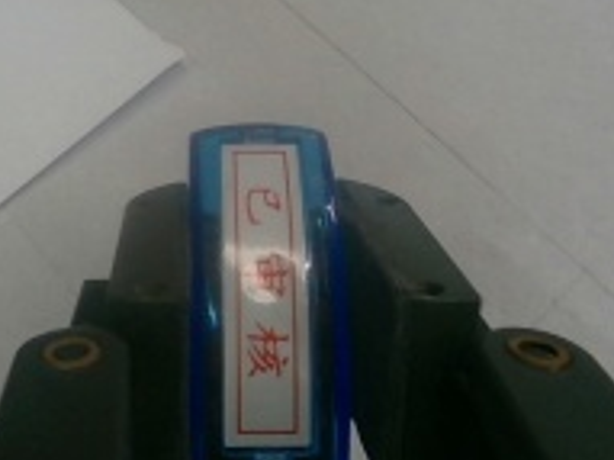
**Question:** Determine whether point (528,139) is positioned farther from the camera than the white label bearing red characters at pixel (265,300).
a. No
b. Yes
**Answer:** b.

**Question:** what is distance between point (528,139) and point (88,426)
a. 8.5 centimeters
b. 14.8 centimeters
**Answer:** b.

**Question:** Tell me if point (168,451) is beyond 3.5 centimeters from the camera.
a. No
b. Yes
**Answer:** b.

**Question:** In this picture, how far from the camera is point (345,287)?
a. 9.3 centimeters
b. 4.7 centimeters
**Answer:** a.

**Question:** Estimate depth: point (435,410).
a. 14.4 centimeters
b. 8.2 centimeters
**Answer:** b.

